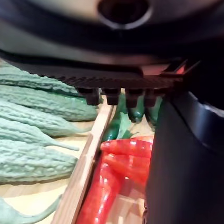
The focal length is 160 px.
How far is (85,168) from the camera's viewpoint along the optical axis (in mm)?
168

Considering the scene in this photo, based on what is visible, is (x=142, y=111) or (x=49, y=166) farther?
(x=142, y=111)

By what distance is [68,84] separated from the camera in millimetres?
81

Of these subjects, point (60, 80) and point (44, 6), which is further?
point (60, 80)

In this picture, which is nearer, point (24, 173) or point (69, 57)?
point (69, 57)

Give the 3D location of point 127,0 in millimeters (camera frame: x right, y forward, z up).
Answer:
(4, 40, 28)

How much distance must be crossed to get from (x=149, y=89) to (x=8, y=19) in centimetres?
5.8

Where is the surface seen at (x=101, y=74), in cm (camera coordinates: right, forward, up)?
(-0.4, 6.2, 1.4)

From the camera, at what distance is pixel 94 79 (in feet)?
0.237

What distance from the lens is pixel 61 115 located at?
256 millimetres

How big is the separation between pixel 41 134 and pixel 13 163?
4.6 cm

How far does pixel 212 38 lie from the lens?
43mm

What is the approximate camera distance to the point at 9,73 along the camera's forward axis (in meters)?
0.312

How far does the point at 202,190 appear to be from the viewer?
0.046m

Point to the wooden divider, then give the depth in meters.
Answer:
[79, 181], 0.156 meters

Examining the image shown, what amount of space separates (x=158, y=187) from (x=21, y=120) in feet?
0.669

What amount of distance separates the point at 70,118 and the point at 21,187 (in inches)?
4.59

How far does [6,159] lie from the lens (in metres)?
0.162
